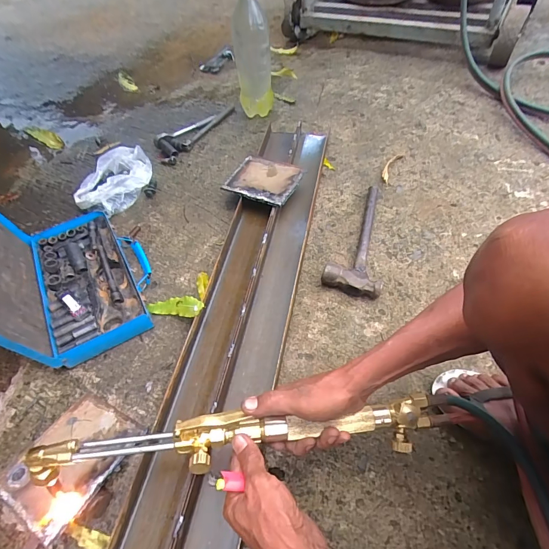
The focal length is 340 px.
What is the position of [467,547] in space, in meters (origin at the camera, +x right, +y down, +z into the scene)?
(0.243, 0.344, 0.435)

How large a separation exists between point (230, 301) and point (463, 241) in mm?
459

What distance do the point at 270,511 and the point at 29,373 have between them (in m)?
0.464

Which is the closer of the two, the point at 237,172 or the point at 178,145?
the point at 237,172

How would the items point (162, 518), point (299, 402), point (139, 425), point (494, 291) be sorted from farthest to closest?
point (139, 425) > point (162, 518) > point (299, 402) > point (494, 291)

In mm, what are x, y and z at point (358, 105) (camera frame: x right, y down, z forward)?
(220, -439, 898)

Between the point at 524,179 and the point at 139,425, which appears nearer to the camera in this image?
the point at 139,425

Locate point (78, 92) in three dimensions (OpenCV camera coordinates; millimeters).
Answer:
(-611, -569, 1076)

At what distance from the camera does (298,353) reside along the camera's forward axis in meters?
0.554

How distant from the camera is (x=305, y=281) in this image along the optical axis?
2.072 feet

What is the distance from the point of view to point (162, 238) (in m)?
0.705

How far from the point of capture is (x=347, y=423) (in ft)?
1.285

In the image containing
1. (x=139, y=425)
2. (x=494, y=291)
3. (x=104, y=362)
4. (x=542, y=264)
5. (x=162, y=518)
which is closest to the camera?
(x=542, y=264)

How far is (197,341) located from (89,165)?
0.588m

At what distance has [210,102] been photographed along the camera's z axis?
0.985m

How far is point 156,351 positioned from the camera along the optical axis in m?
0.567

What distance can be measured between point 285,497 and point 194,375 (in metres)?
0.265

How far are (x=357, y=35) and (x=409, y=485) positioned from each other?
1161 millimetres

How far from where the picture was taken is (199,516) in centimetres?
42.9

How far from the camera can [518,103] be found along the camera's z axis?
84.5 cm

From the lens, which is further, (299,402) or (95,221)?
(95,221)

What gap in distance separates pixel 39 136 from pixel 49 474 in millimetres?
898

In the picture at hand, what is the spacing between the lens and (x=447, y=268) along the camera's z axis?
25.06 inches
